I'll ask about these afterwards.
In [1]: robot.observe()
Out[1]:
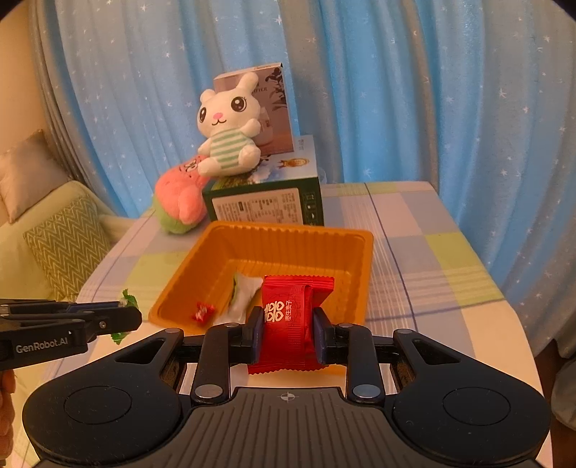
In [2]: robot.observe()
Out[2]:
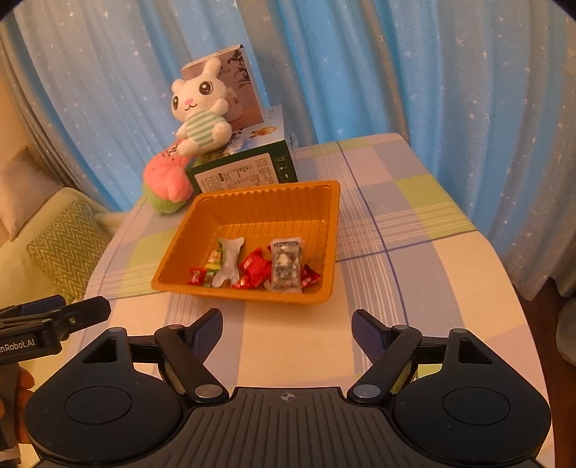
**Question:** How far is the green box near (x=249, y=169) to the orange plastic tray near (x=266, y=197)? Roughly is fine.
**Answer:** 75 millimetres

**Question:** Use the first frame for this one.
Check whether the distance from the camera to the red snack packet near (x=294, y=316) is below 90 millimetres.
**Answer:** nope

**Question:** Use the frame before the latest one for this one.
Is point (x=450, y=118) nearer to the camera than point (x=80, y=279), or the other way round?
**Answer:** point (x=450, y=118)

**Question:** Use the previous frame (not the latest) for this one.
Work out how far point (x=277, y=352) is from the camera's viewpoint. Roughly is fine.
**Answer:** 127 millimetres

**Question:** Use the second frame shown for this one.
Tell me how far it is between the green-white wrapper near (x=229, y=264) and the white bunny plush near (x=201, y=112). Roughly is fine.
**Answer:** 290 millimetres

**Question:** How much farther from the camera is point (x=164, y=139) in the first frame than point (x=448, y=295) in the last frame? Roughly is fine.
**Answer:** 541 millimetres

